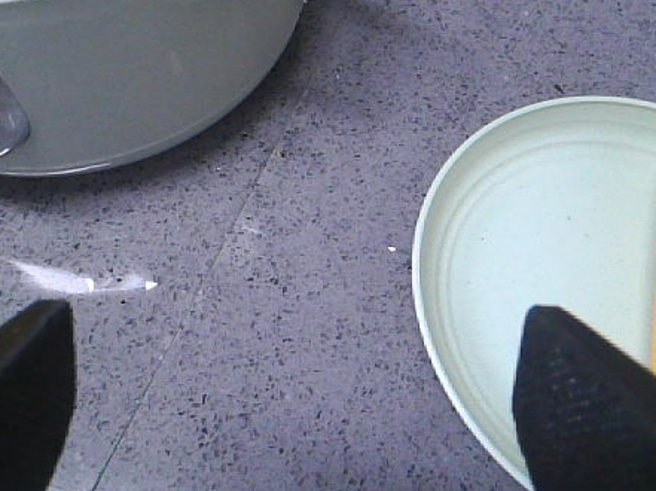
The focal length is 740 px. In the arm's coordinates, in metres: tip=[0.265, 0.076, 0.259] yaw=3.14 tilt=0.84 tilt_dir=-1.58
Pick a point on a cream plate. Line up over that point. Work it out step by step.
Cream plate: at (543, 212)
Spot straight below the gripper: (289, 473)
Offset right in the picture ≈ 0.119 m
Offset up in the picture ≈ 0.117 m
Picture right, in the arm's axes = (cos(yaw), sin(yaw)) = (cos(3.14), sin(3.14)) = (-1.000, 0.002)
Picture up, in the arm's axes = (-sin(yaw), cos(yaw)) = (-0.002, -1.000)
Move = offset right × picture right + offset up × picture up = 0.119 × (-1.000, 0.002) + 0.117 × (-0.002, -1.000) = (-0.119, -0.117) m
New position = tip + move = (0.265, 0.076) + (-0.119, -0.117) = (0.146, -0.041) m
Distance to move = √((-0.119)² + (-0.117)²) = 0.167 m
Lined up to begin with (within 0.02 m)? 0.167 ≥ 0.02, so no
